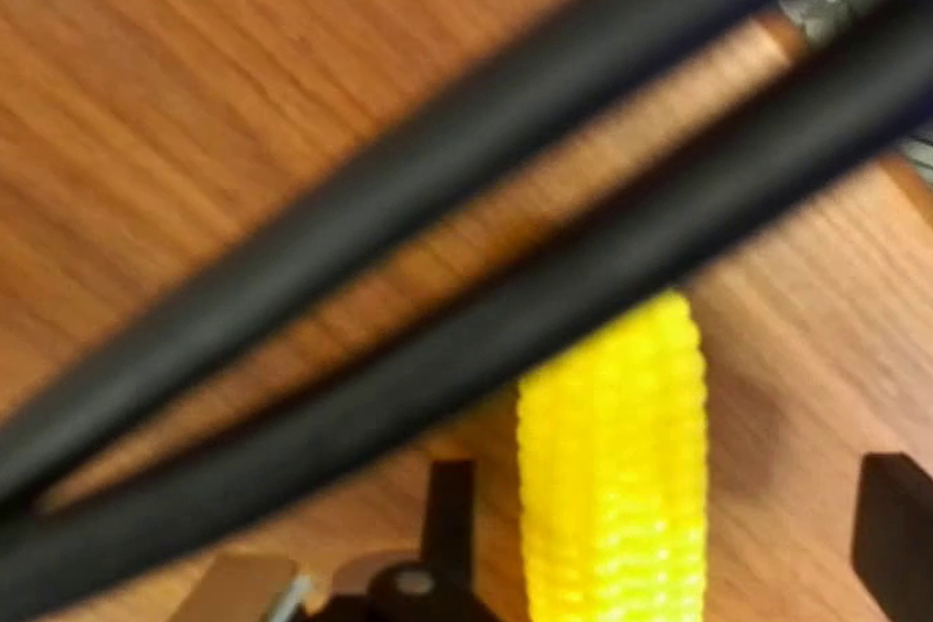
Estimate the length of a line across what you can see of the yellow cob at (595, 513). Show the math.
Real span ~ 2.9 cm
Opposite edges: (522, 516), (704, 510)
Apparent span = sqrt((704 - 522)**2 + (516 - 510)**2) = 182 px
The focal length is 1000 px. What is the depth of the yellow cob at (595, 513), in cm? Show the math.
Distance = focal length * real span / apparent span = 1000 * 2.9 / 182 = 15.9 cm
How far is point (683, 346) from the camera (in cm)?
15.5
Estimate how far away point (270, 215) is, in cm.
15.1
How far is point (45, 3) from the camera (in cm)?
14.5
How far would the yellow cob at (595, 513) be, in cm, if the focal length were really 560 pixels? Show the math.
Distance = focal length * real span / apparent span = 560 * 2.9 / 182 = 8.9 cm
